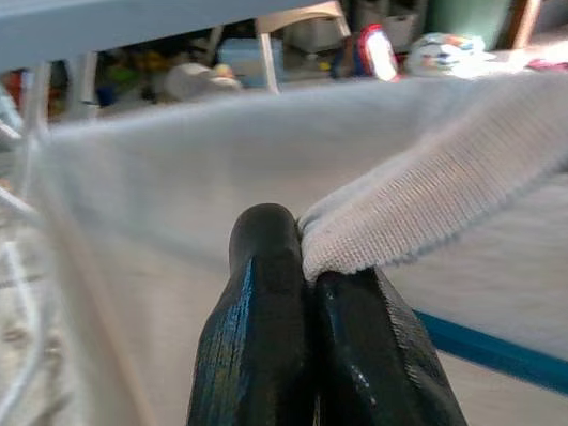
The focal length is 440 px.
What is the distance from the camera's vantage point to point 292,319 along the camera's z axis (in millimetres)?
62

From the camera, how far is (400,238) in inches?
2.73

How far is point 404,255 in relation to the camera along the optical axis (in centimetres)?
6.9

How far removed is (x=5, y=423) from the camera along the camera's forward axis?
2.578 ft

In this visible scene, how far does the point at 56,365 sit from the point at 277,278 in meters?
0.992

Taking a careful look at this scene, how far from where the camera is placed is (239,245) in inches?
3.01

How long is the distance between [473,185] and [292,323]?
35 mm

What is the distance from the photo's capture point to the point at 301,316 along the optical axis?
0.206ft

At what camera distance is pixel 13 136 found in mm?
872

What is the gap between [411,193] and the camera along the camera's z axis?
7.0cm

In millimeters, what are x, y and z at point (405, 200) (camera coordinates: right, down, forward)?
(20, -2, 70)

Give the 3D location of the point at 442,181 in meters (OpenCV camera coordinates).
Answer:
(0.025, -0.005, 0.069)

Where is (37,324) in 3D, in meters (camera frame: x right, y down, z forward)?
(-0.436, 0.198, 0.757)

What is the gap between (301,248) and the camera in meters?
0.073
